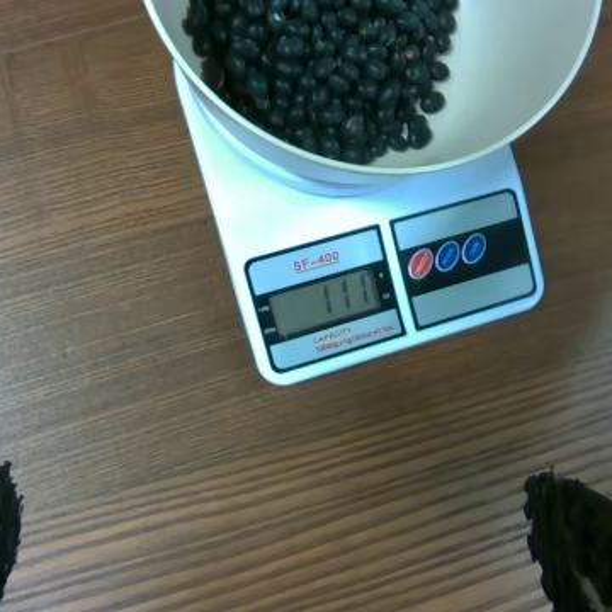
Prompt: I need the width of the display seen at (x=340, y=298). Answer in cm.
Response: 2.0 cm

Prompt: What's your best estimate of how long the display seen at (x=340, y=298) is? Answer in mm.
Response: 51 mm

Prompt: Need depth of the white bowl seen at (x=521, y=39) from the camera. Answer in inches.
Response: 8.9 in

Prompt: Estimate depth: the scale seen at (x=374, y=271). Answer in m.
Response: 0.265 m

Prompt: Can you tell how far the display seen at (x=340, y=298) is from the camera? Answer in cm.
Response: 26.4 cm

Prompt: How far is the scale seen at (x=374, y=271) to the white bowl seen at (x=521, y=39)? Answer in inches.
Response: 4.5 in

